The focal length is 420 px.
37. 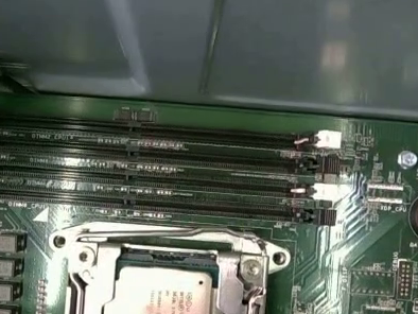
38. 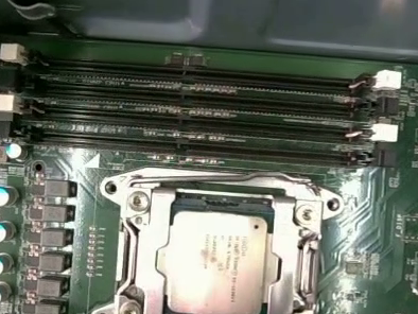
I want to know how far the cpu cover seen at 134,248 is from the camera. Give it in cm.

16.9

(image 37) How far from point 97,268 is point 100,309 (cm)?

1.7

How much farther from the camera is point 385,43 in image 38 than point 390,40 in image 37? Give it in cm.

6.5

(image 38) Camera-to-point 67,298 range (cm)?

17.1

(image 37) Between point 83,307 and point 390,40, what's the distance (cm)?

14.5

